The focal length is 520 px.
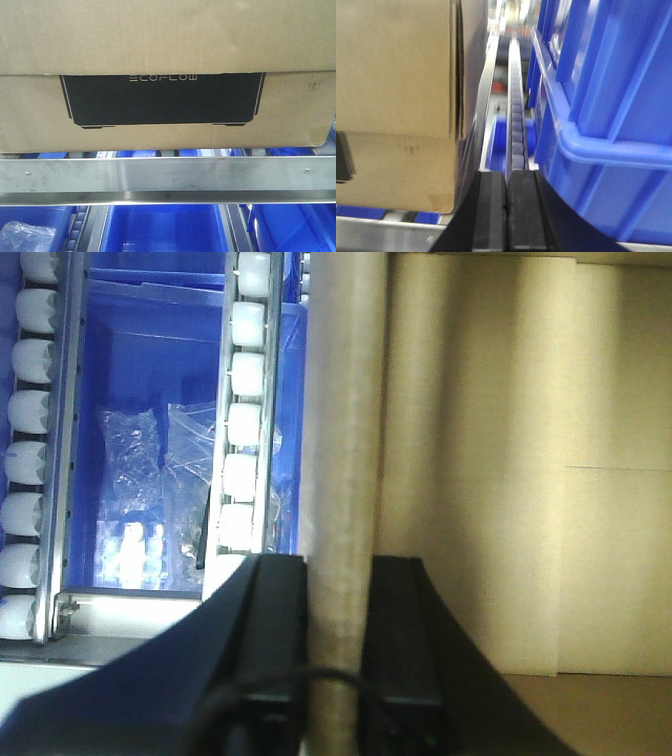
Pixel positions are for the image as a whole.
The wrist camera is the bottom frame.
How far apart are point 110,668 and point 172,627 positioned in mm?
14

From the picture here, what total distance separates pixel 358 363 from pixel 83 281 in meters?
0.375

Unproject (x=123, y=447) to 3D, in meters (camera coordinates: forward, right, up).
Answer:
(0.742, -0.287, 0.047)

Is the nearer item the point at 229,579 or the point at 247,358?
the point at 229,579

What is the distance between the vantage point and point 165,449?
0.778m

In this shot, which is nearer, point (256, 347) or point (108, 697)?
point (108, 697)

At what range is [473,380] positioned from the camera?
325 millimetres

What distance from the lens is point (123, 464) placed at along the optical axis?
0.753 meters

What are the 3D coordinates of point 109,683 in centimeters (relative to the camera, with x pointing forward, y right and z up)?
(6.5, -2.7, -2.5)

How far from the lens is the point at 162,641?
0.257ft

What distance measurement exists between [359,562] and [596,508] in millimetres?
286

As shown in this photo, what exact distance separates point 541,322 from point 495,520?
12.7 cm

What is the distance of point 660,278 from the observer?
1.086 feet

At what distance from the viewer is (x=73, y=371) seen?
14.94 inches

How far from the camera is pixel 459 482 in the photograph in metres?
0.321

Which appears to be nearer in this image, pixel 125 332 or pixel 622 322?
pixel 622 322

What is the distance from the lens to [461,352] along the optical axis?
32.5 centimetres
